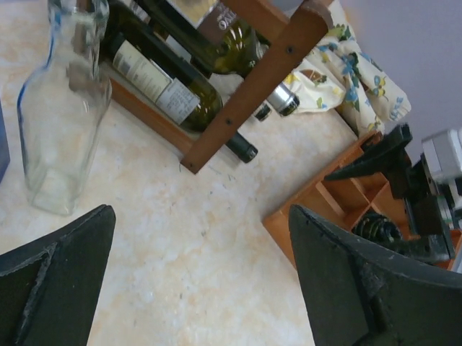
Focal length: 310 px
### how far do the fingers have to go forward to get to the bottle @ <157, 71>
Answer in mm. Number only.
287

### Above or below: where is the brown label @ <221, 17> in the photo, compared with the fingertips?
above

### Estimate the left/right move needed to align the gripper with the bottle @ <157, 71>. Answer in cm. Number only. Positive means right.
-5.7

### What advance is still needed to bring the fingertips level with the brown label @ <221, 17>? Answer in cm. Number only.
25.7

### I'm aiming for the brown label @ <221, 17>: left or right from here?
right

